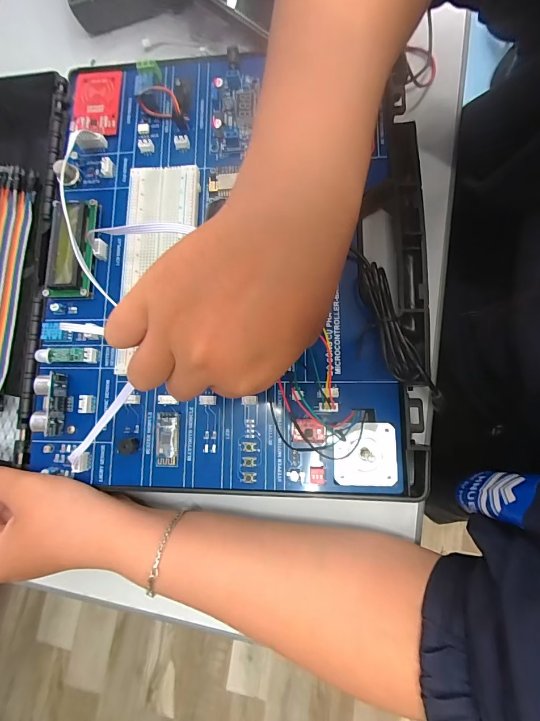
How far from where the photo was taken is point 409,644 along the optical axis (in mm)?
184

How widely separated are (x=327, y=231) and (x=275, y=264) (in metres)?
0.025

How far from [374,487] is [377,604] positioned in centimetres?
6.5

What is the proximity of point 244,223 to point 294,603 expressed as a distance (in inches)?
8.27

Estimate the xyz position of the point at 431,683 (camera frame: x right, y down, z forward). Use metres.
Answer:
(0.083, 0.166, 0.175)

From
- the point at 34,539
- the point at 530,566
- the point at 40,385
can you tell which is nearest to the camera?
the point at 530,566

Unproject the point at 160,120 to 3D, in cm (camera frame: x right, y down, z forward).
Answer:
(-9.1, -20.0, 28.5)

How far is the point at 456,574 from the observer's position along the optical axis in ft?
0.707

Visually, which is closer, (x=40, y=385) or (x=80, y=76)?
(x=40, y=385)

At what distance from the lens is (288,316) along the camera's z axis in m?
0.146

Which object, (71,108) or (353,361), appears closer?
(353,361)

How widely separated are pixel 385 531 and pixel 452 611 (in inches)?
2.75

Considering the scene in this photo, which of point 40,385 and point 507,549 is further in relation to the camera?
point 40,385

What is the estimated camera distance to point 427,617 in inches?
7.52

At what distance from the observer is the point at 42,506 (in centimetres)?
21.7

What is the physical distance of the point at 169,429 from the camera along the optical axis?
0.801 feet

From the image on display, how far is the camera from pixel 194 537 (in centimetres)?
22.0

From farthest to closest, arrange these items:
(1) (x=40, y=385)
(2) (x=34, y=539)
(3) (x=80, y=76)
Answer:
1. (3) (x=80, y=76)
2. (1) (x=40, y=385)
3. (2) (x=34, y=539)

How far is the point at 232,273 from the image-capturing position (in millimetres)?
141

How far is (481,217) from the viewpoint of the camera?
26.3 cm

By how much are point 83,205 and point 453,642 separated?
1.237ft

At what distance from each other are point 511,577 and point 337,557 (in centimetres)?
9.3

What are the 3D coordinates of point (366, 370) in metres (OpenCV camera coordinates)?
(0.069, 0.007, 0.243)
